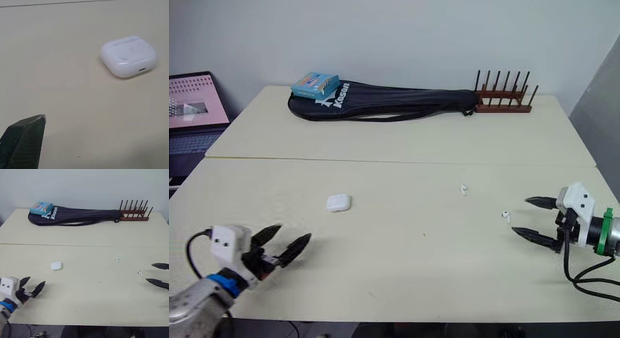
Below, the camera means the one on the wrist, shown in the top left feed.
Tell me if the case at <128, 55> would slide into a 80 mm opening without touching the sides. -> Yes
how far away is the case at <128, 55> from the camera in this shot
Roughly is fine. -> About 173 mm
